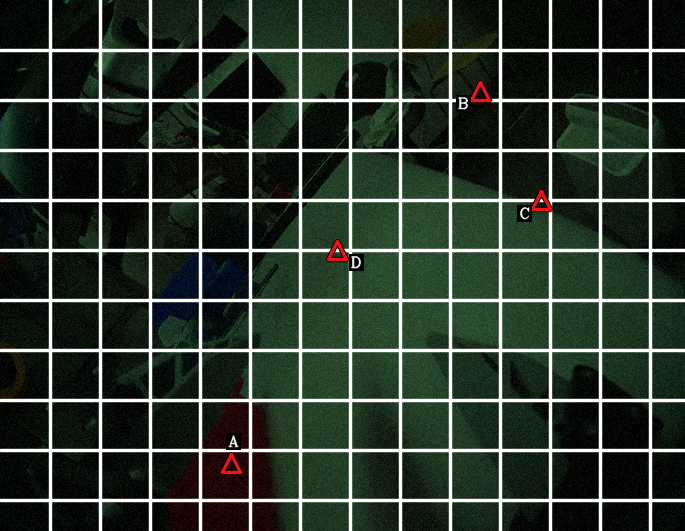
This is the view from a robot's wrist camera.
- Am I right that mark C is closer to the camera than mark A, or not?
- No
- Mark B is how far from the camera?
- About 2.045 meters.
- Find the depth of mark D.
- 0.318 meters from the camera.
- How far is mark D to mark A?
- I'd say 0.233 meters.
